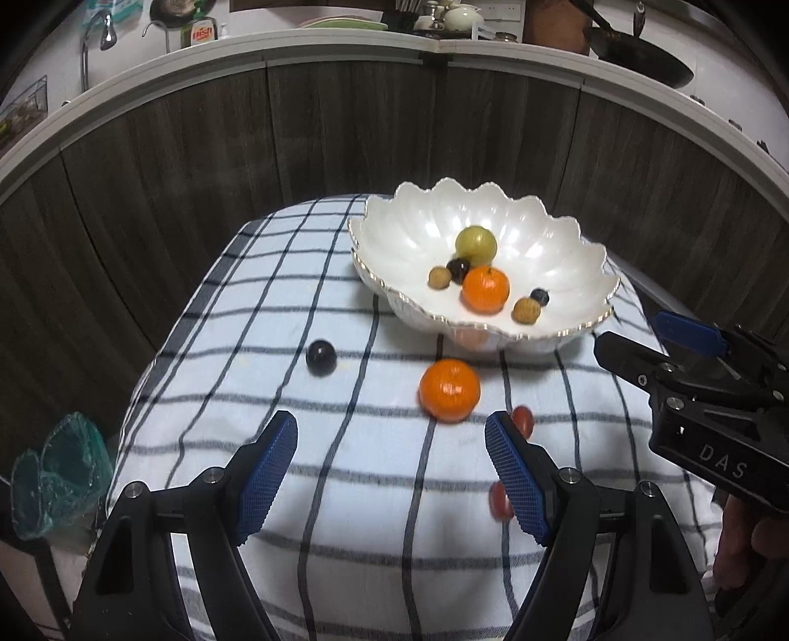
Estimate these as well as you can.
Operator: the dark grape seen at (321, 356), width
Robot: 25 millimeters.
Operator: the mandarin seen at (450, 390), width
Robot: 43 millimeters.
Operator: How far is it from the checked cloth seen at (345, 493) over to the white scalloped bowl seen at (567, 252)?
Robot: 348 millimeters.
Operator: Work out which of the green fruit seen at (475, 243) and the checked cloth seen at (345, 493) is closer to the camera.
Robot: The checked cloth.
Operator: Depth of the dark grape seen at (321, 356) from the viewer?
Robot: 232 millimeters.
